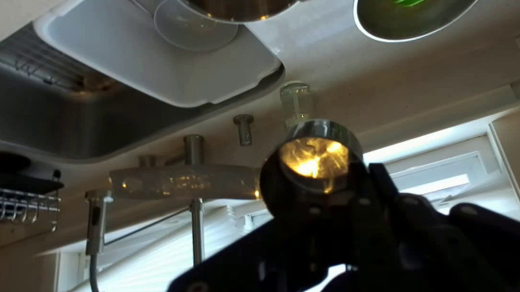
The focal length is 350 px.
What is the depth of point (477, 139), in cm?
81.7
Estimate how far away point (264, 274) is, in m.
0.095
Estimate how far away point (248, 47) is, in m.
0.775
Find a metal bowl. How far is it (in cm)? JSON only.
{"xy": [393, 23], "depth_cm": 56.7}
